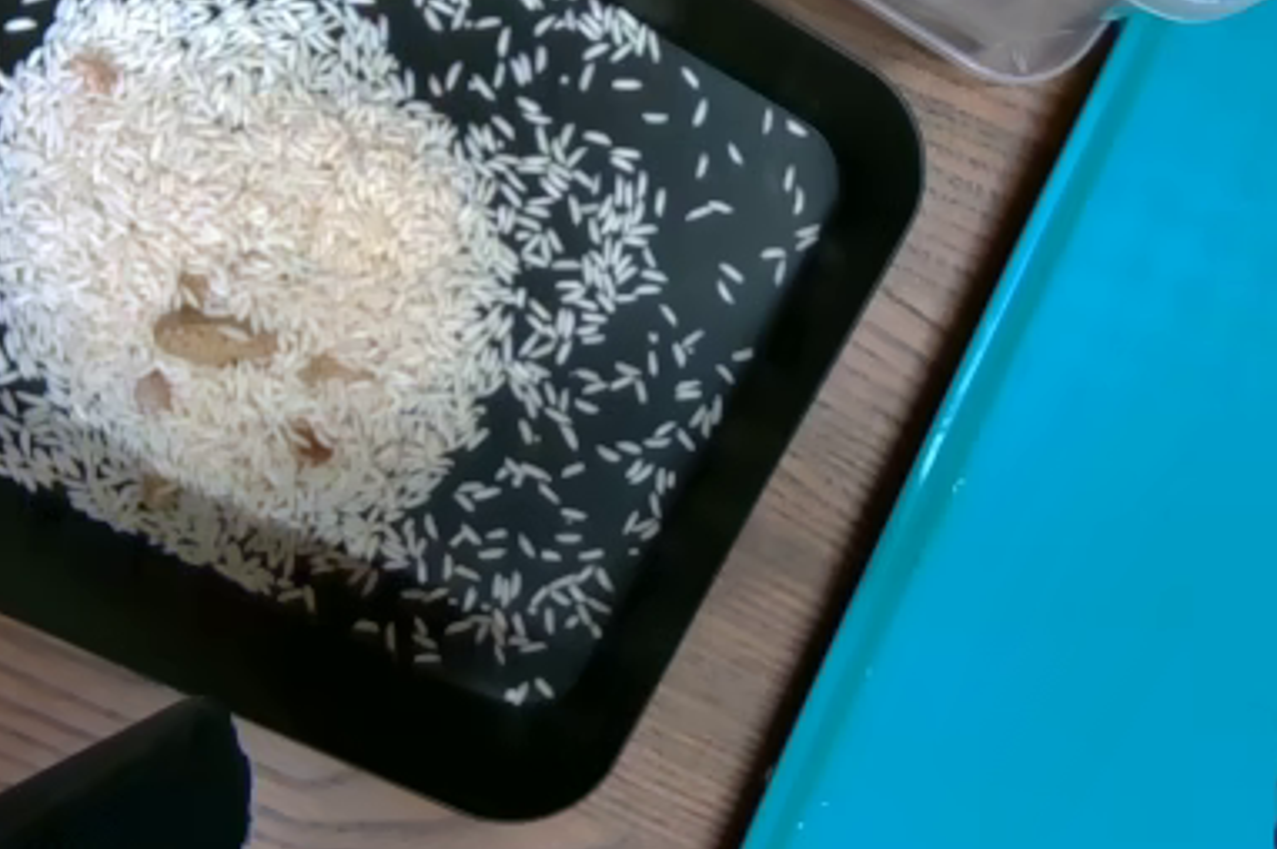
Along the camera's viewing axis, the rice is 10 inches out.
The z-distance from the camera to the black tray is 11 inches.
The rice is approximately 5 inches in width.
